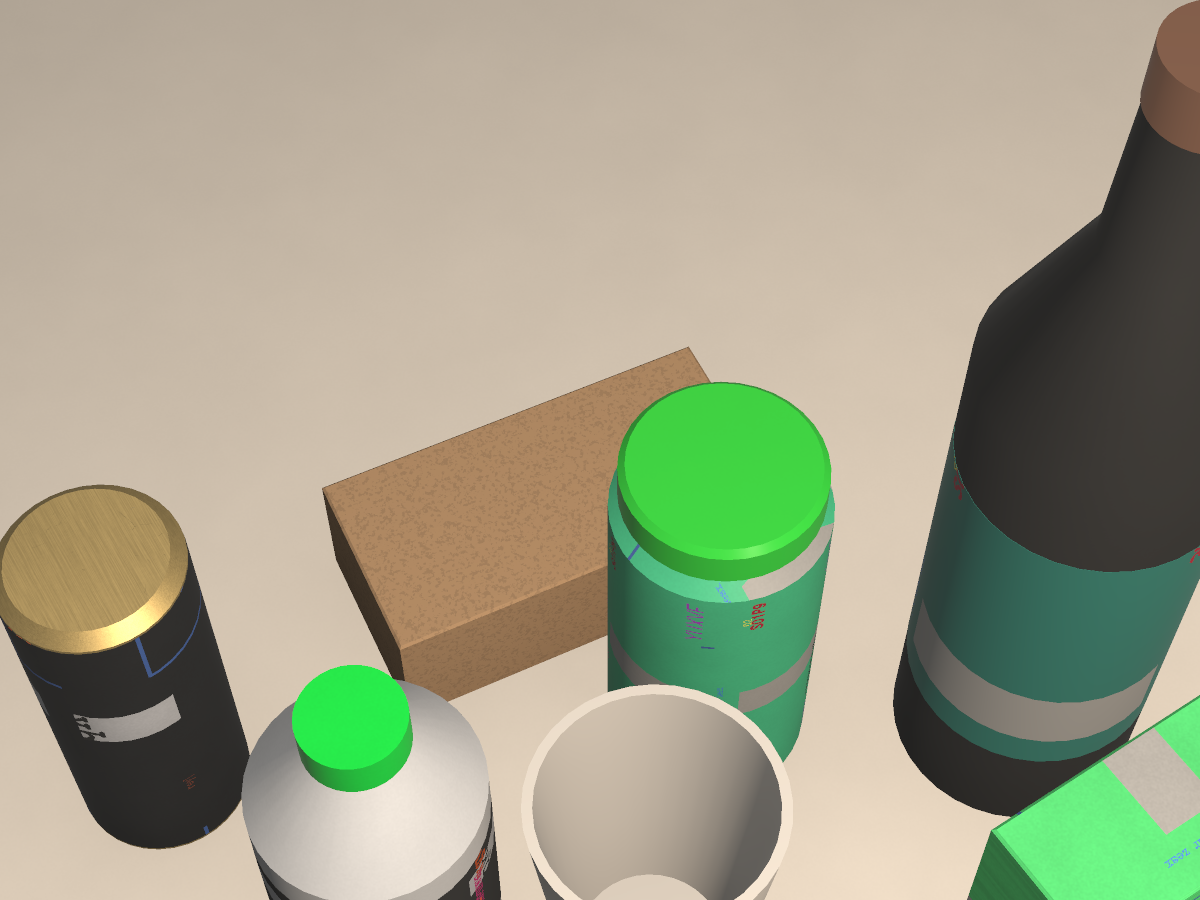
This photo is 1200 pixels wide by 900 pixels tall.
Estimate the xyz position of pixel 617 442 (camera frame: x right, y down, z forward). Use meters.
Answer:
(0.006, -0.002, 0.713)

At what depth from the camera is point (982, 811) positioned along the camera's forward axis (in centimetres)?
69.0

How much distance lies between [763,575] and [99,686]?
0.597ft

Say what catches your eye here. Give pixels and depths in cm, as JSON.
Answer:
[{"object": "can", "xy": [124, 662], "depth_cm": 58.4}, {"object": "bottle", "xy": [371, 795], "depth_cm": 56.4}]

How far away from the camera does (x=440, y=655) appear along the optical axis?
0.69 meters

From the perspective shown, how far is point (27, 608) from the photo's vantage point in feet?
1.90

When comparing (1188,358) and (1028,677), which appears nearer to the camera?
(1188,358)

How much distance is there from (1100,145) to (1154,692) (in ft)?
0.79

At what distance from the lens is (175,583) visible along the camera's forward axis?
1.918ft

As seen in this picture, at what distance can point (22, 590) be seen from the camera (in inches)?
22.86

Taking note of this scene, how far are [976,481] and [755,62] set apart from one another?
1.135 feet

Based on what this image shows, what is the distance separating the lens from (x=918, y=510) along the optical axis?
753mm

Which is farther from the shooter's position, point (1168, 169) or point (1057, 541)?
point (1057, 541)

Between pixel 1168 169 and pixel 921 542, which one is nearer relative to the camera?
pixel 1168 169

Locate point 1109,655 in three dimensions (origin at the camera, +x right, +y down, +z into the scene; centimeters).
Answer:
(14.1, 5.7, 60.3)

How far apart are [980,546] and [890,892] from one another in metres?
0.14

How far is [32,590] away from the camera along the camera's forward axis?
58.1cm

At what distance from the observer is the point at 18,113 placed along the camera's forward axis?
85.8cm
